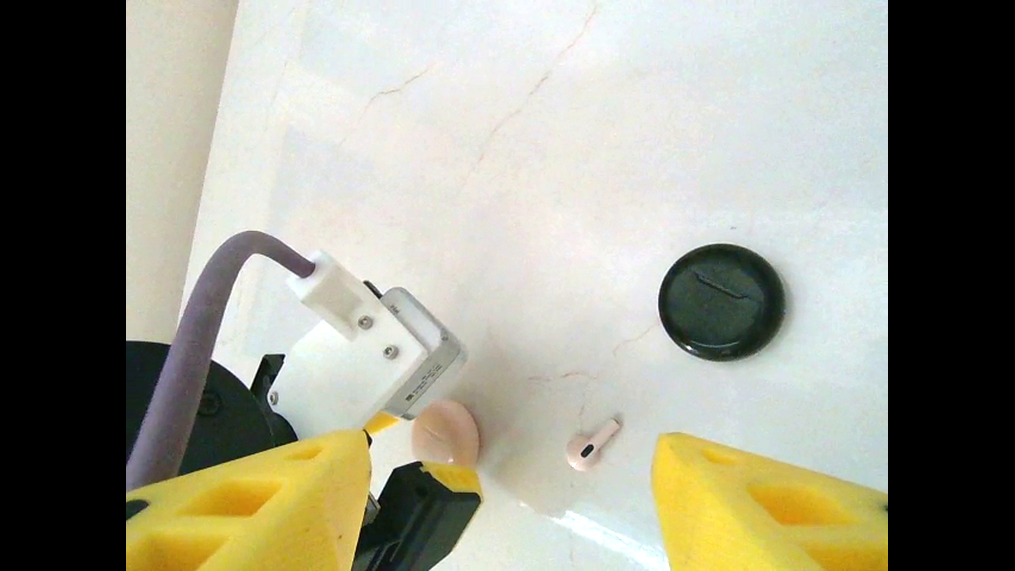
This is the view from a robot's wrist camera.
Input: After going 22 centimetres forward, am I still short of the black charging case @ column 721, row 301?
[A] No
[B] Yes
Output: A
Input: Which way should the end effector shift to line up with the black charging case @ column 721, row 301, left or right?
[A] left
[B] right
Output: B
